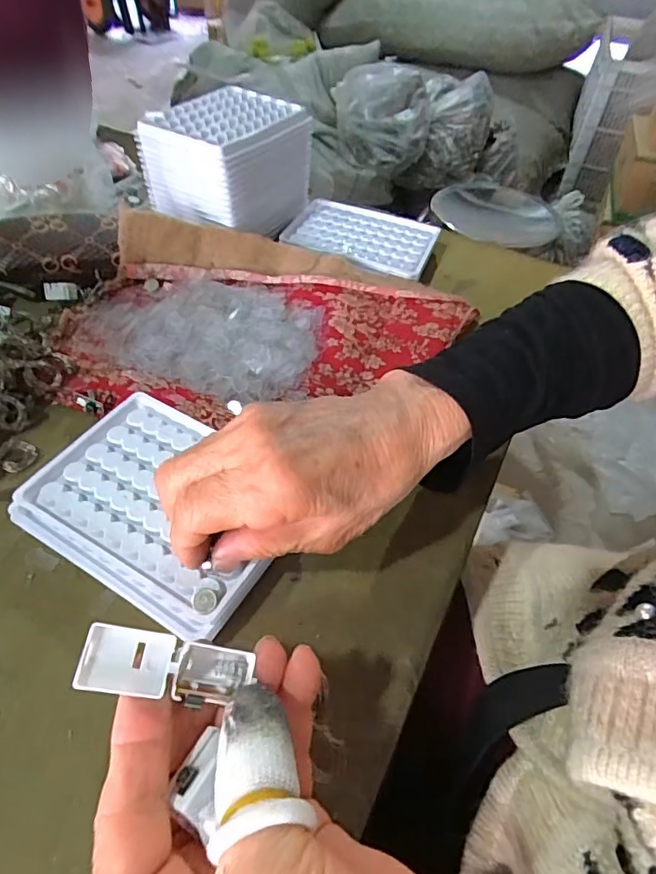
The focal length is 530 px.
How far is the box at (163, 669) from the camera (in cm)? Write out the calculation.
Edge pixels: (79, 656), (255, 681)
Actual size ≈ 5.9 cm
Apparent size = √((255 - 79)² + (681 - 656)²) = 178 px
Depth = focal length · actual size / apparent size = 530 · 5.9 / 178 = 17.6 cm
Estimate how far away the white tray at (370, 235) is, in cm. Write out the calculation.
Edge pixels: (295, 218), (430, 257)
Actual size ≈ 13.2 cm
Apparent size = √((430 - 295)² + (257 - 218)²) = 141 px
Depth = focal length · actual size / apparent size = 530 · 13.2 / 141 = 49.6 cm
